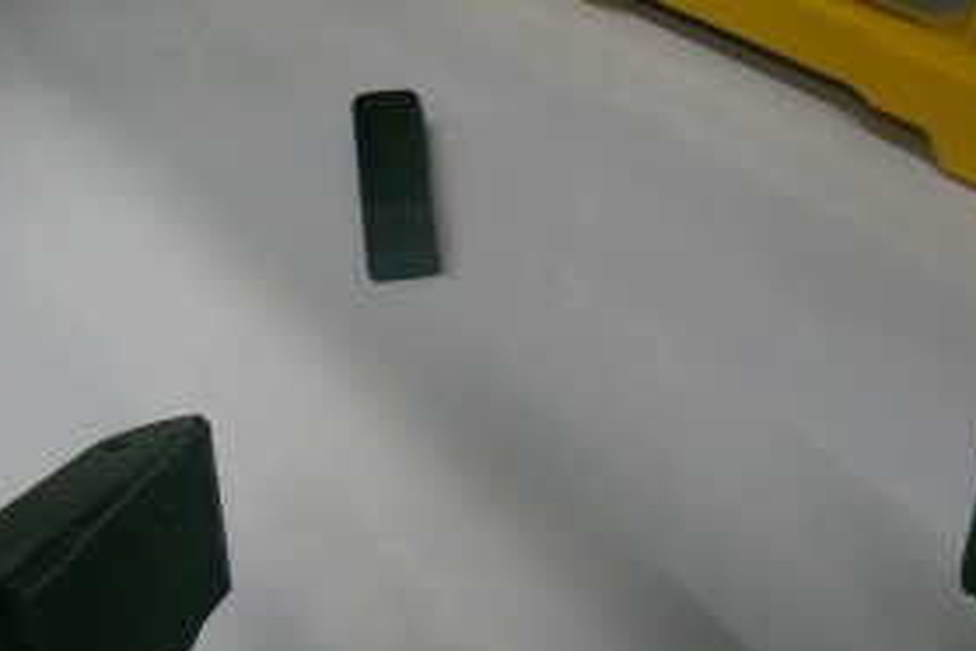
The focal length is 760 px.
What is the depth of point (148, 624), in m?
0.069
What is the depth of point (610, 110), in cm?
20.9
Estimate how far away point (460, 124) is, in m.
0.205
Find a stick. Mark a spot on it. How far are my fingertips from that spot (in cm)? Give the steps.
Where the fingertips would meet: pixel (590, 464), depth ≈ 11.2 cm
Stick: pixel (393, 183), depth ≈ 17.4 cm
Ahead = object depth - fingertip depth = 17.4 - 11.2 = 6.2 cm
Right of the fingertips ≈ -4.0 cm
Down from the fingertips ≈ -6.0 cm
Distance = √(ahead² + right² + down²) = √(6.2² + (-4.0)² + (-6.0)²) = 9.5 cm
